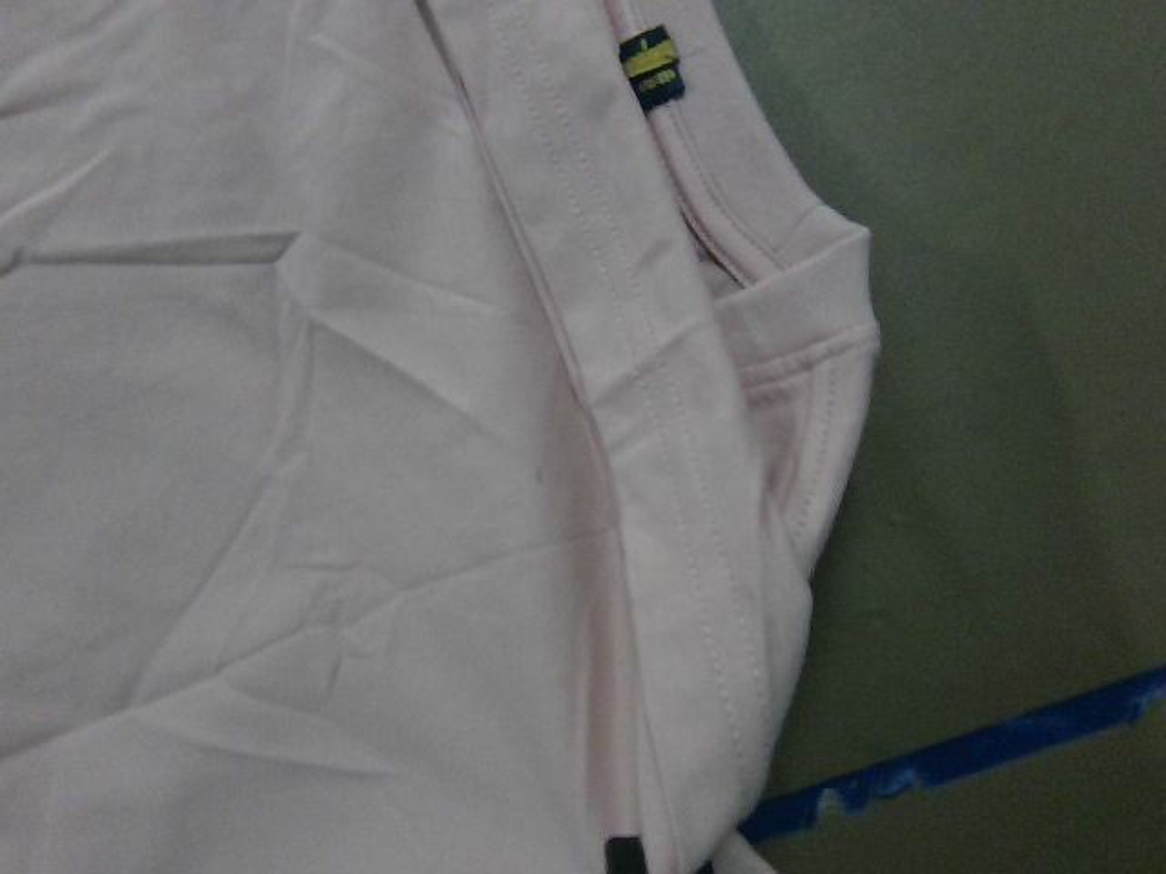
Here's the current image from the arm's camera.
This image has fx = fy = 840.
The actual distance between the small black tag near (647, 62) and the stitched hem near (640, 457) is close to 4 inches.
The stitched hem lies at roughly 7 inches from the camera.
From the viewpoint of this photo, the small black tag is 8 inches away.
